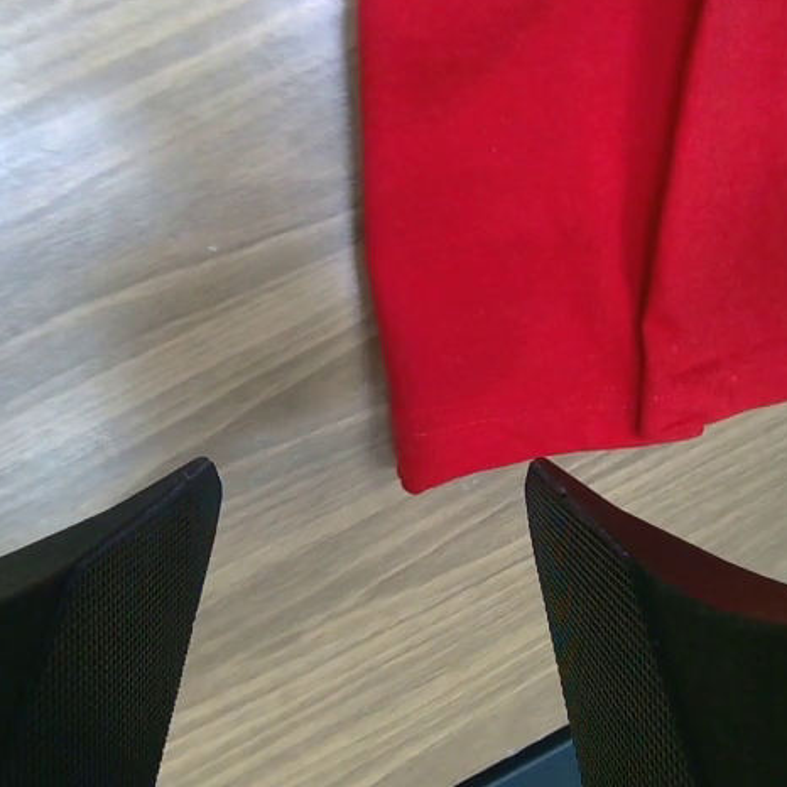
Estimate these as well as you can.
<question>How big is the gap between the gripper tips and the red cloth at (597, 149)?
A. 7.4 cm
B. 11.4 cm
C. 17.6 cm
D. 27.2 cm</question>
<answer>B</answer>
